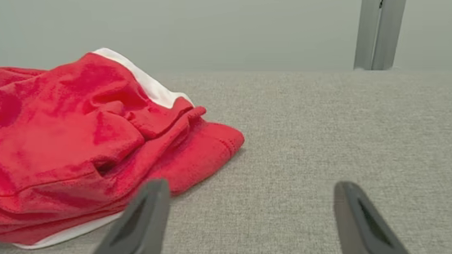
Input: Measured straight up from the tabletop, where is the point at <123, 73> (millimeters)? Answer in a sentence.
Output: Its height is 37 millimeters.
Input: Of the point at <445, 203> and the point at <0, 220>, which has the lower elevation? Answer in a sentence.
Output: It's the point at <445, 203>.
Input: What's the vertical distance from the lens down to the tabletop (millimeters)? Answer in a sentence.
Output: It's 180 millimeters up.
